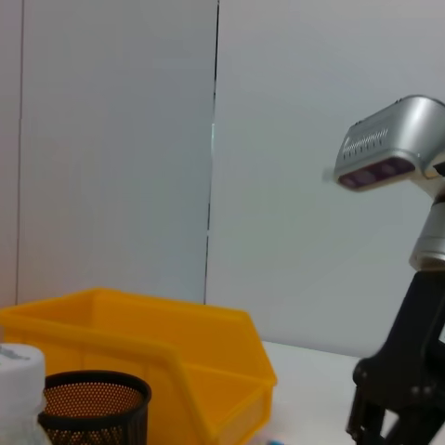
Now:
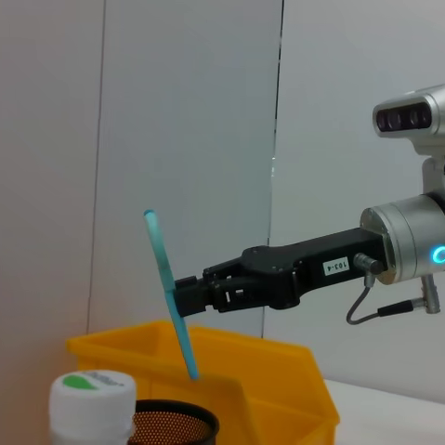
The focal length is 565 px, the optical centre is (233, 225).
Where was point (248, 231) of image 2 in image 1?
[187, 196]
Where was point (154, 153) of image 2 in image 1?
[83, 114]
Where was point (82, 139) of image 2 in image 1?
[0, 97]
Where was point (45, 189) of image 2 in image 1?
out of view
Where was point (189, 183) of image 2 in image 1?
[123, 146]
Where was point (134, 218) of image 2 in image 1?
[62, 183]
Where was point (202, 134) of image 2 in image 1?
[136, 94]
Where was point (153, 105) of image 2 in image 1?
[80, 61]
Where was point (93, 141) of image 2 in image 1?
[13, 99]
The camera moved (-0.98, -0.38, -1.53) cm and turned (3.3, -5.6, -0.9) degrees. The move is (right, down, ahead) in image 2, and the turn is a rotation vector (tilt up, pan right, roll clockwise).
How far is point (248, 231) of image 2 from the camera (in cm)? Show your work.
In image 1: (187, 196)
Lens distortion: small
Without the rotation = (187, 196) rotated by (-3.3, 5.6, 0.9) degrees = (243, 228)
Parallax in x = 243 - 248 = -5 px, too small to triangulate
Depth by eye ≈ 88.0 cm
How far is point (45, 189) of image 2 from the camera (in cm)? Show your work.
In image 1: out of view, so can't triangulate
Depth by eye ≈ 52.9 cm
